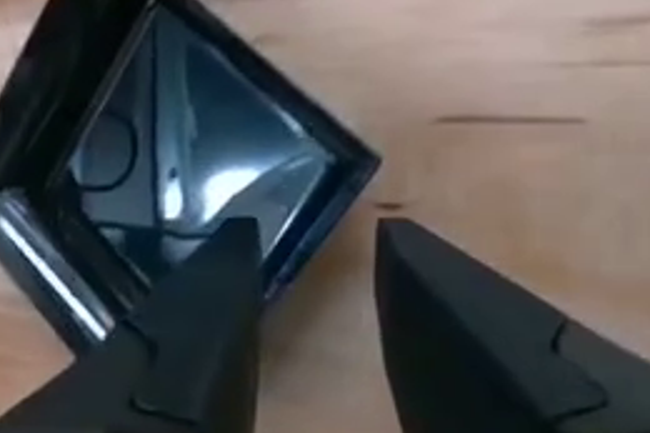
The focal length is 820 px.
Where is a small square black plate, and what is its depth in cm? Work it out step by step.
Location: (153, 136)
Edges: (26, 292), (240, 44)
Size in the image = √((240 - 26)² + (292 - 44)²) = 328 px
Physical size ≈ 5.3 cm
Depth = focal length · physical size / size in the image = 820 · 5.3 / 328 = 13.2 cm
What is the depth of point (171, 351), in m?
0.068
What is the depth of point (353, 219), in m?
0.125
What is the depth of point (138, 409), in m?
0.059
